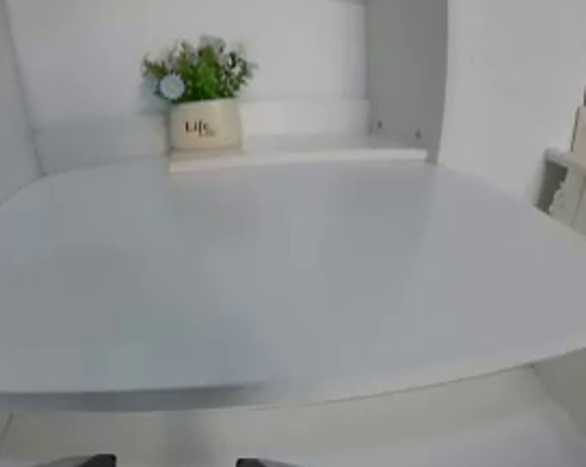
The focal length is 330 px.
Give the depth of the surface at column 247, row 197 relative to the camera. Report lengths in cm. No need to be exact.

about 34 cm

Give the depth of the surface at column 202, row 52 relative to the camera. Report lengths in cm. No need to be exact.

about 49 cm

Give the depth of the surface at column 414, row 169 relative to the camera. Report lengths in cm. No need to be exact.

about 48 cm

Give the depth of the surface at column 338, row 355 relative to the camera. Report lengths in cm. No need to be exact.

about 14 cm

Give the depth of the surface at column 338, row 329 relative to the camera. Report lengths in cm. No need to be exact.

about 16 cm

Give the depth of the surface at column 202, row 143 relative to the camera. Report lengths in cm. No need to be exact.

about 53 cm

